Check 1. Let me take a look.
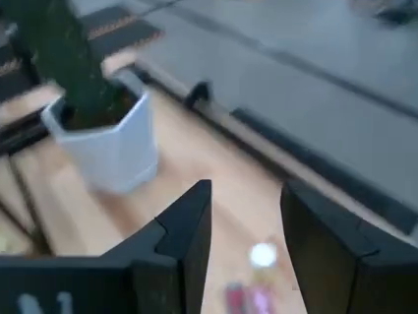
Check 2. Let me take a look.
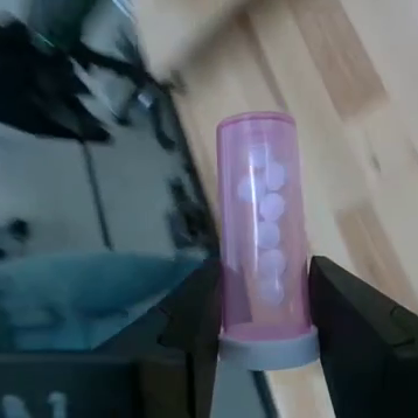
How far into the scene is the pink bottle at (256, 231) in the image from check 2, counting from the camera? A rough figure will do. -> About 4 in.
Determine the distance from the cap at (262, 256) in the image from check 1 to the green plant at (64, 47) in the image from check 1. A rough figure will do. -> About 13 in.
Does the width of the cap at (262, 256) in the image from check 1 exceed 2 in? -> Nope.
